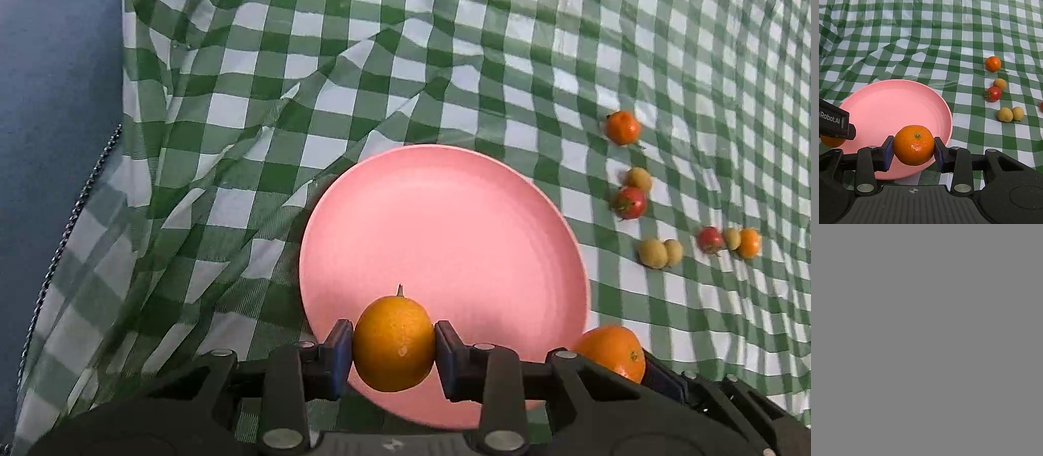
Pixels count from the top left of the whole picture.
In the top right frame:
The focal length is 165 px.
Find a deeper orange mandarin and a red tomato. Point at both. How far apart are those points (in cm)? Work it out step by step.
Deeper orange mandarin: at (914, 145), depth ≈ 12.1 cm
Red tomato: at (993, 94), depth ≈ 29.5 cm
Gap in the image plane ≈ 16.1 cm
Depth gap = 29.5 - 12.1 = 17.4 cm
Total distance = √(gap in the image plane² + depth gap²) = √(16.1² + 17.4²) = 23.7 cm
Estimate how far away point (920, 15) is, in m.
0.454
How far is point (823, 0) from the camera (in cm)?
40.4
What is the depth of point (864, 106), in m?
0.301
